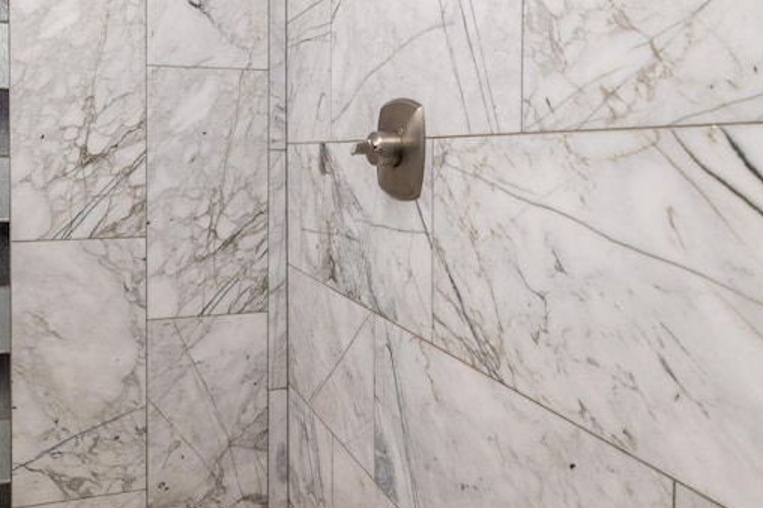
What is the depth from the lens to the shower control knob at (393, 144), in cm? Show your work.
Edges: (400, 98), (399, 201)
Real size across the view ≈ 14.8 cm
Size in pixels = √((400 - 399)² + (201 - 98)²) = 103 px
Focal length ≈ 700 px
Depth = focal length × real size / size in pixels = 700 × 14.8 / 103 = 100.6 cm
